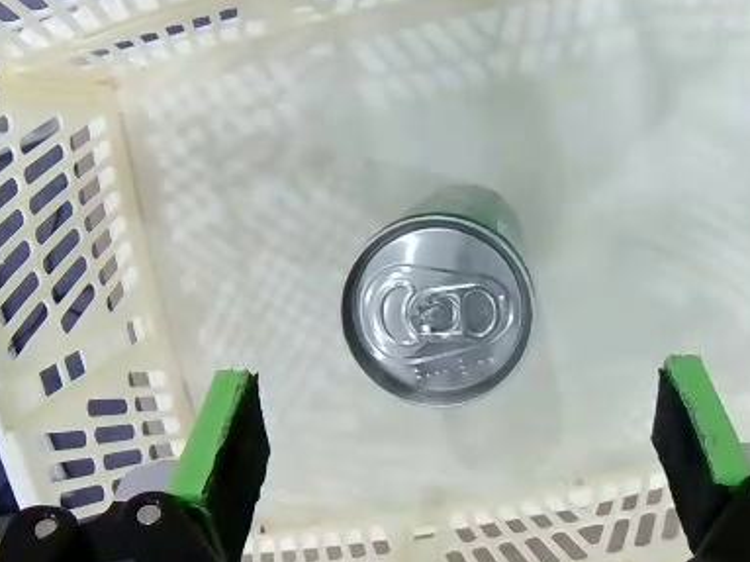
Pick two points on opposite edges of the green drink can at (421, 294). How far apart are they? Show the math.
Actual span ≈ 5.0 cm
Endpoints: (343, 294), (531, 294)
Apparent span = 531 - 343 = 188 px
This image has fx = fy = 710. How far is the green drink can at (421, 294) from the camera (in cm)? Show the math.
Depth = focal length * actual span / apparent span = 710 * 5.0 / 188 = 18.9 cm
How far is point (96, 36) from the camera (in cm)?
22.3
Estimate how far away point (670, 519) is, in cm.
26.2
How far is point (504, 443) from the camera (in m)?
0.320
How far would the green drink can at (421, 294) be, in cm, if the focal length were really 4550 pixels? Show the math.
Depth = focal length * actual span / apparent span = 4550 * 5.0 / 188 = 121.0 cm
